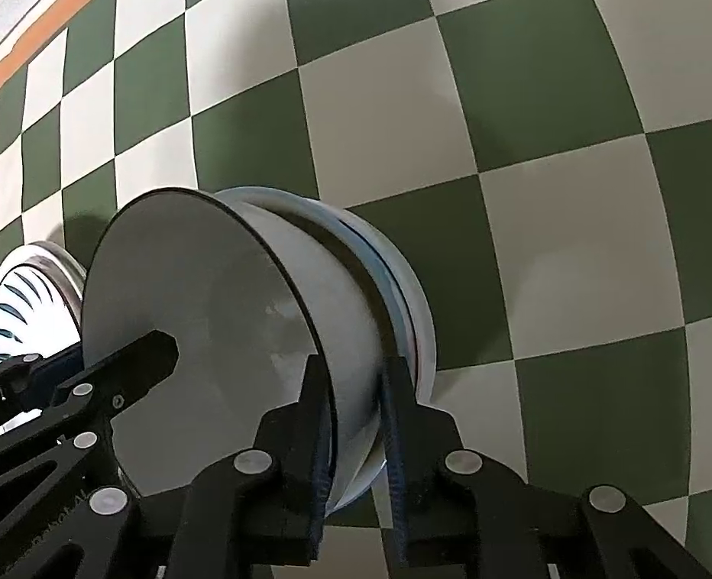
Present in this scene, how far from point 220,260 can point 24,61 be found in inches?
14.65

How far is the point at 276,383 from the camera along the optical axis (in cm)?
17.9

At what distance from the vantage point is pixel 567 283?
0.159 meters

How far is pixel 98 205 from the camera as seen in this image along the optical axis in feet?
0.864

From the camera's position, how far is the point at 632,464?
150mm

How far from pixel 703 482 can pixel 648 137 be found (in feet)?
0.438

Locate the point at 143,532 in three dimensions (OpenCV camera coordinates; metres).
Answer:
(-0.034, 0.040, 0.063)

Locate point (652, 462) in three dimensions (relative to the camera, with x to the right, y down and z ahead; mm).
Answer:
(112, 68, 146)

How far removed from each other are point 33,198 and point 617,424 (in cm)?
40.2

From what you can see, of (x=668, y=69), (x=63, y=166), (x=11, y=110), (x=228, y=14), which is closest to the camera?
(x=668, y=69)

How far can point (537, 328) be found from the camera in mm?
165

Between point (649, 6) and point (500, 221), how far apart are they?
0.110 m

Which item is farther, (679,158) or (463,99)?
(463,99)

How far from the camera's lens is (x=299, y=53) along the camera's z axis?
196 mm

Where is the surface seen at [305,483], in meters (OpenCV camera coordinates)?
(-0.008, 0.032, 0.074)

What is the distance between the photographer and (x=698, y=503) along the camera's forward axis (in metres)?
0.135

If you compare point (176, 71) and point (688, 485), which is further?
point (176, 71)

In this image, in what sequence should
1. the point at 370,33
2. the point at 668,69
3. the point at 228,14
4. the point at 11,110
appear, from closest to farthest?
the point at 668,69, the point at 370,33, the point at 228,14, the point at 11,110

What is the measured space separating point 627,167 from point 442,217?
74 mm

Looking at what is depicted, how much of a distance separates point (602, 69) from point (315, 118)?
0.121 m

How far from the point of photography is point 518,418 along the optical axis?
0.552 ft

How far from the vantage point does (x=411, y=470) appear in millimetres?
77

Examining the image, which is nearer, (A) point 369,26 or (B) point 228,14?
(A) point 369,26
